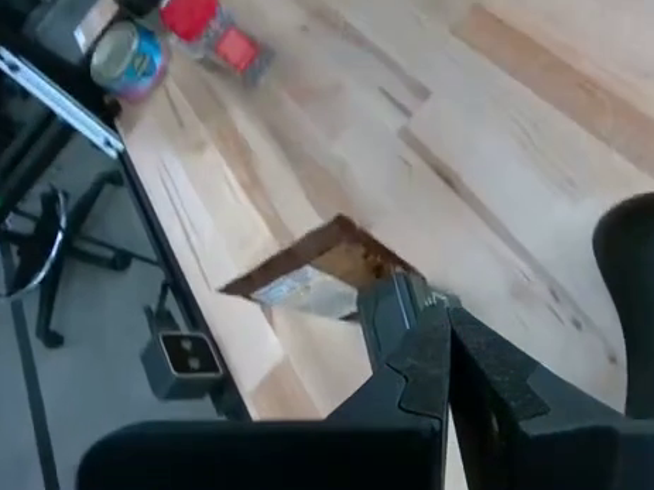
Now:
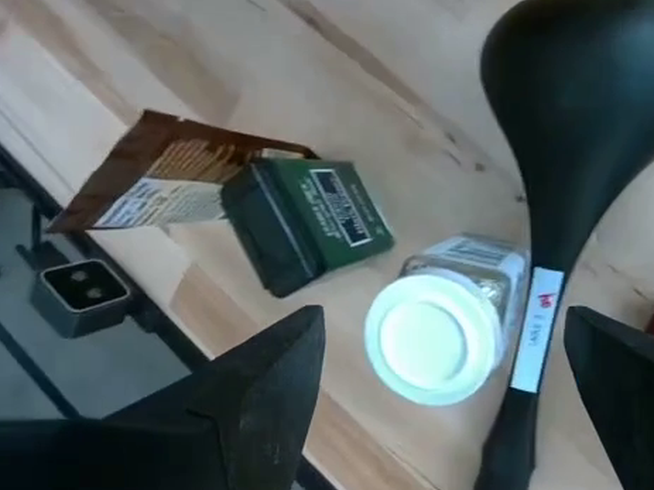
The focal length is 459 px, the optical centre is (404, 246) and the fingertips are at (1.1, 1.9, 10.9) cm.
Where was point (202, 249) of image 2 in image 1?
[298, 346]
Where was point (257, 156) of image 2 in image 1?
[392, 270]
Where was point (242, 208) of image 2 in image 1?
[375, 309]
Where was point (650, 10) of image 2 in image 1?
out of view
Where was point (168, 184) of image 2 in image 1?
[320, 276]
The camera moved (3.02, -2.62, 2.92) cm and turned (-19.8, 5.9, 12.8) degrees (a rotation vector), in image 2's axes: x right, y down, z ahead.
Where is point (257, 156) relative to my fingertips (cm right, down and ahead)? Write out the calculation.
In image 1: (392, 270)
Lens distortion: small
With the camera's turn undone = (392, 270) rotated by (19.8, -5.9, -12.8) degrees = (330, 116)
Shift in x = 330 − 257 = 73 px
Pixels from centre = 330 − 404 = -74 px
Depth = (focal length × move right − pixels from centre × move ahead) ÷ shift = (459 × 3.02 − (-74) × 2.92) ÷ 73 = (1386.18 − (-216.08)) ÷ 73 = 1602.26 ÷ 73 = 21.9 cm
Right of the camera = (x − centre x) × depth ÷ focal length = (257 − 404) × 21.9 ÷ 459 = -7.0 cm
Down from the camera = (y − centre y) × depth ÷ focal length = (156 − 246) × 21.9 ÷ 459 = -4.3 cm
From the fingertips = (right, down, depth) − fingertips = (-7.0, -4.3, 21.9) − (1.1, 1.9, 10.9) = (-8.1, -6.2, 11.0) cm
Is that point where the fingertips would close? no
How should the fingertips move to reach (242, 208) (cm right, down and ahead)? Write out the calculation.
In image 1: (375, 309)
Lens distortion: small
With the camera's turn undone = (375, 309) rotated by (19.8, -5.9, -12.8) degrees = (323, 160)
Shift in x = 323 − 242 = 81 px
Pixels from centre = 323 − 404 = -81 px
Depth = (focal length × move right − pixels from centre × move ahead) ÷ shift = (459 × 3.02 − (-81) × 2.92) ÷ 81 = (1386.18 − (-236.52)) ÷ 81 = 1622.7 ÷ 81 = 20.0 cm
Right of the camera = (x − centre x) × depth ÷ focal length = (242 − 404) × 20.0 ÷ 459 = -7.1 cm
Down from the camera = (y − centre y) × depth ÷ focal length = (208 − 246) × 20.0 ÷ 459 = -1.7 cm
From the fingertips = (right, down, depth) − fingertips = (-7.1, -1.7, 20.0) − (1.1, 1.9, 10.9) = (-8.2, -3.6, 9.1) cm
Is that point where the fingertips would close? no
